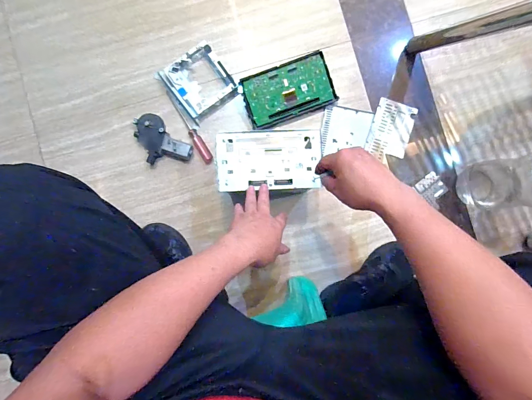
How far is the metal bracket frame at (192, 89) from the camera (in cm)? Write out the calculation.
Opposite edges: (180, 56), (217, 110)
True span across the line of sight ~ 15.8 cm
Span in pixels = sqrt((217 - 180)**2 + (110 - 56)**2) = 65 px
Focal length ~ 300 px
Depth = focal length * true span / span in pixels = 300 * 15.8 / 65 = 72.9 cm
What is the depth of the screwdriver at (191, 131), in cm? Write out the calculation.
Opposite edges: (167, 94), (211, 162)
True span across the line of sight ~ 19.9 cm
Span in pixels = sqrt((211 - 167)**2 + (162 - 94)**2) = 81 px
Depth = focal length * true span / span in pixels = 300 * 19.9 / 81 = 73.7 cm
